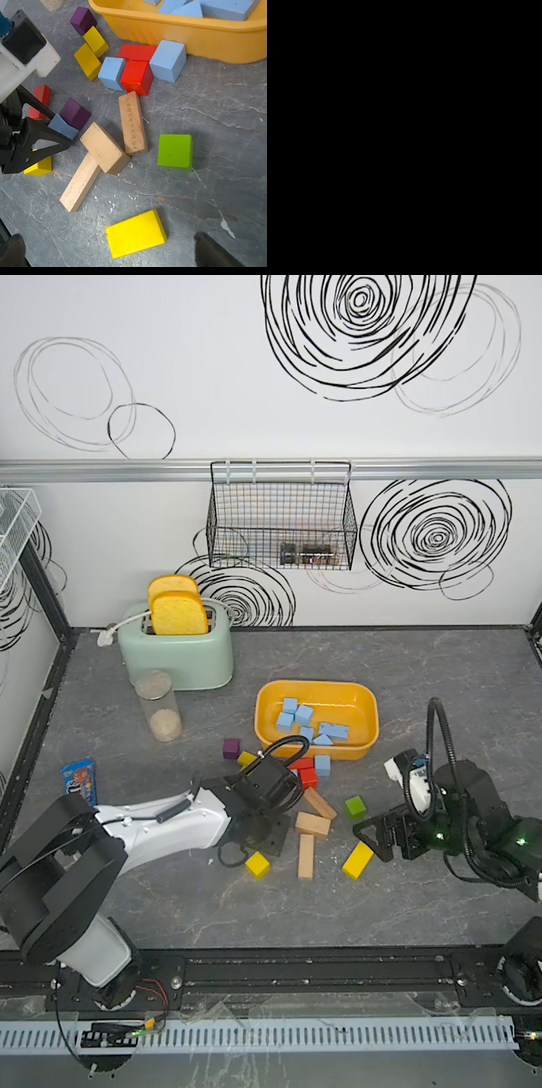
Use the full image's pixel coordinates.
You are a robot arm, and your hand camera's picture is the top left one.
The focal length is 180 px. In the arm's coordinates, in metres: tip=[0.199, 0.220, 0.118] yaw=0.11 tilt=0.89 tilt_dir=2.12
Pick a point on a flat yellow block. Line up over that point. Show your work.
Flat yellow block: pixel (136, 234)
Going straight down, the gripper lands at: (154, 225)
Gap right in the image ≈ -0.019 m
Gap up in the image ≈ -0.009 m
Image right, in the arm's axes = (cos(yaw), sin(yaw)) = (cos(0.11), sin(0.11)) = (0.994, 0.110)
Image up, in the arm's axes = (-sin(yaw), cos(yaw)) = (-0.110, 0.994)
Move = gap right · image right + gap up · image up = -0.019 · (0.994, 0.110) + (-0.009) · (-0.110, 0.994) = (-0.018, -0.011) m
New position = tip + move = (0.199, 0.220) + (-0.018, -0.011) = (0.181, 0.209) m
Length of the move = √((-0.018)² + (-0.011)²) = 0.021 m
Lined up before the move (within 0.02 m)? 0.021 ≥ 0.02, so no
